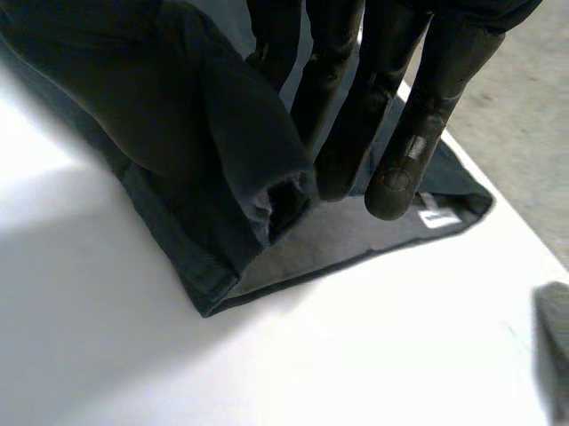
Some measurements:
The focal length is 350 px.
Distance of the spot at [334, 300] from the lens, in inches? 7 inches.
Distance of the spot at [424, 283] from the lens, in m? 0.24 metres.
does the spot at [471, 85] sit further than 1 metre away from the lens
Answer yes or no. No.
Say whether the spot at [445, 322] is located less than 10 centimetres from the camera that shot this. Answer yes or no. No.
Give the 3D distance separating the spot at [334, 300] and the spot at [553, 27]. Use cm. 60 centimetres.
